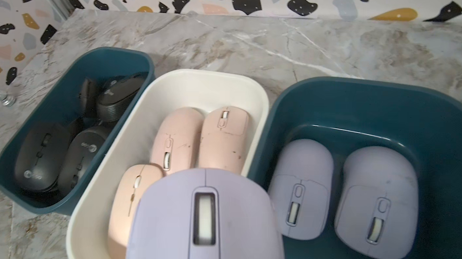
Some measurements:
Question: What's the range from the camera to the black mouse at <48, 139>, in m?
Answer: I'd say 0.287 metres.

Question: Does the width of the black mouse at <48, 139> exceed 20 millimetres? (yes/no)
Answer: yes

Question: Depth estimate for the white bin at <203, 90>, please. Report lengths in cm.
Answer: Depth: 29.7 centimetres.

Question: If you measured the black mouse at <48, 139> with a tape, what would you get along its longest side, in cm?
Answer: I'd put the black mouse at <48, 139> at 8.6 centimetres.

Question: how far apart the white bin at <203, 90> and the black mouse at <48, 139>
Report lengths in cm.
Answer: About 21.2 centimetres apart.

